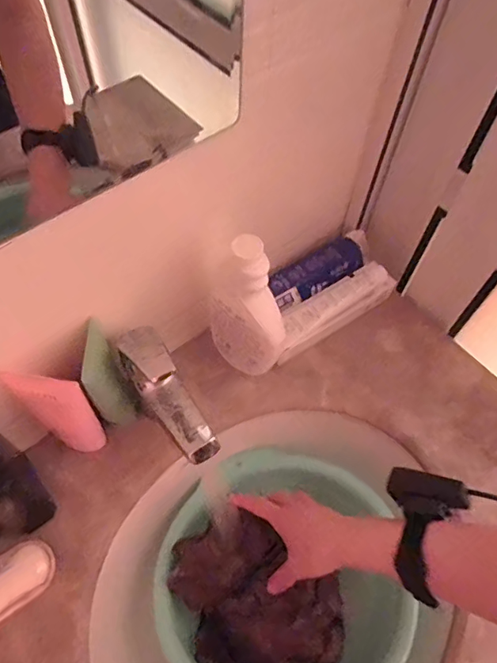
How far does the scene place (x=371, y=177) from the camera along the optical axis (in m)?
0.648

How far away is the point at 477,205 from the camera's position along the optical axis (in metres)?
0.563

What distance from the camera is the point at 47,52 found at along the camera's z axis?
68.1 cm

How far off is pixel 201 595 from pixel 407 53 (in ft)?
2.028

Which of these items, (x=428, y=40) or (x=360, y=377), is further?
(x=360, y=377)

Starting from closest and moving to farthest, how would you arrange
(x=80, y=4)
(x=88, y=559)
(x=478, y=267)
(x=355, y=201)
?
(x=88, y=559) < (x=478, y=267) < (x=355, y=201) < (x=80, y=4)

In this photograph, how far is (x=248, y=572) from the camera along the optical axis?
0.532 meters

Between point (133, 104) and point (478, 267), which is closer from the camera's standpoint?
point (478, 267)

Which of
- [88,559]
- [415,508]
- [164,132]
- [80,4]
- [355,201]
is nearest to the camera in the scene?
[415,508]

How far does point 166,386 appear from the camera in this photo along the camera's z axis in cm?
50.4

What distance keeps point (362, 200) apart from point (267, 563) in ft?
1.583

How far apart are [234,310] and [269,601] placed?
31.5 cm

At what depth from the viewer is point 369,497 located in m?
0.588

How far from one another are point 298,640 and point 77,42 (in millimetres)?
1214

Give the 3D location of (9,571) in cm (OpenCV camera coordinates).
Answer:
(-23.8, 23.9, 47.2)

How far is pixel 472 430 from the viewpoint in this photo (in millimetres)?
593

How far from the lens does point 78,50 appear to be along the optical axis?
109.8 cm

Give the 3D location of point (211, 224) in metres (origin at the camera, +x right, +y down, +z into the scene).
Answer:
(-0.042, -0.122, 0.553)

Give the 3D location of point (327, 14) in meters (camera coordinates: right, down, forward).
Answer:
(0.082, -0.331, 0.513)

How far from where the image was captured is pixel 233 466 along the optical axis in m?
0.638

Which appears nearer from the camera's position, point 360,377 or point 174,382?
point 174,382

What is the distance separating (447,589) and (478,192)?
0.414 m

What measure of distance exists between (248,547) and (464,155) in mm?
510
